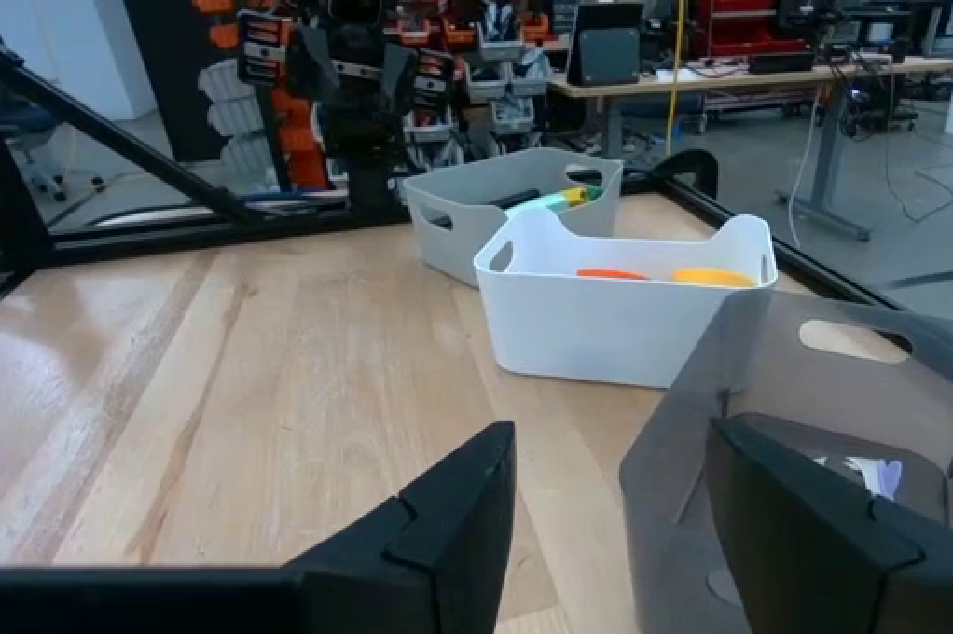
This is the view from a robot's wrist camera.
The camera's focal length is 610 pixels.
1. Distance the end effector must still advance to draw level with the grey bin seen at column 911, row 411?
19.8 cm
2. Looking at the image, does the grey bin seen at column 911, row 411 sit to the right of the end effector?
Yes
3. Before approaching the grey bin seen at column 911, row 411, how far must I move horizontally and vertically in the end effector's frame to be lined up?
Right: 18.5 cm, down: 9.7 cm
